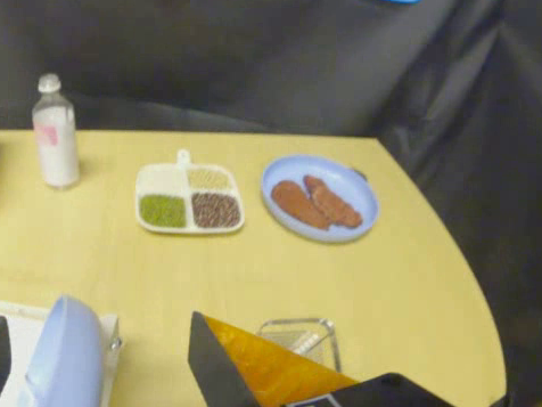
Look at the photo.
Input: Of the spot at pixel x=25, y=245 and the spot at pixel x=104, y=70, which one is farther from the camera?
Output: the spot at pixel x=104, y=70
Input: How far are the spot at pixel x=252, y=151 and the spot at pixel x=273, y=310 from each other? Report lengths in cm. Round it. Spell it out.
Output: thirty-eight centimetres
Input: Answer this for the image: the spot at pixel x=273, y=310 closer to the camera than the spot at pixel x=166, y=80?
Output: yes
Input: Is the spot at pixel x=363, y=167 less than 130 centimetres out from the lens?
Output: yes
